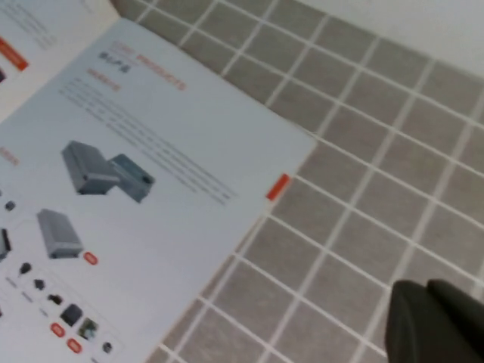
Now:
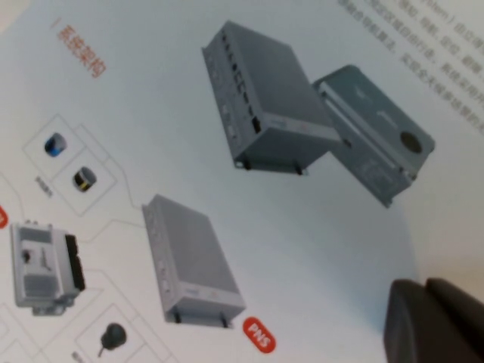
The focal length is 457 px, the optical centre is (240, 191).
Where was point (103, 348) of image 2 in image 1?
[20, 273]
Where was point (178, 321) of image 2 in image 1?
[55, 257]
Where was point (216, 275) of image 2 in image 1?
[70, 236]
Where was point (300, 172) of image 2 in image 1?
[104, 194]
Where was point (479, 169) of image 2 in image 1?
[171, 185]
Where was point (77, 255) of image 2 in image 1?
[7, 236]
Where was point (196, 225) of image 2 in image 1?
[61, 218]
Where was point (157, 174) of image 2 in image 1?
[43, 200]
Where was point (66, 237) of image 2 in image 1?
[2, 229]
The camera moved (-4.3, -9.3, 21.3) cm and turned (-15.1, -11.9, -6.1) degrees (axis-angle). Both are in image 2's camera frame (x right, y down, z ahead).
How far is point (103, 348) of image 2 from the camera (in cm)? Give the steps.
In image 1: (20, 273)
Lens distortion: small
Without the rotation = (20, 273) rotated by (15.1, 11.9, 6.1) degrees = (128, 133)
Disparity in y = 133 − 348 = -215 px
Pixels from centre = 133 − 191 = -58 px
Depth = (focal length × move down − pixels from centre × move ahead) / disparity = (457 × (-9.3) − (-58) × 21.3) / (-215) = (-4250.1 − (-1235.4)) / (-215) = -3014.7 / (-215) = 14.0 cm
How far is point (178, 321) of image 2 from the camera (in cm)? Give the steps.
In image 1: (55, 257)
Lens distortion: small
Without the rotation = (55, 257) rotated by (15.1, 11.9, 6.1) degrees = (159, 121)
Disparity in y = 121 − 321 = -200 px
Pixels from centre = 121 − 191 = -70 px
Depth = (focal length × move down − pixels from centre × move ahead) / disparity = (457 × (-9.3) − (-70) × 21.3) / (-200) = (-4250.1 − (-1491)) / (-200) = -2759.1 / (-200) = 13.8 cm
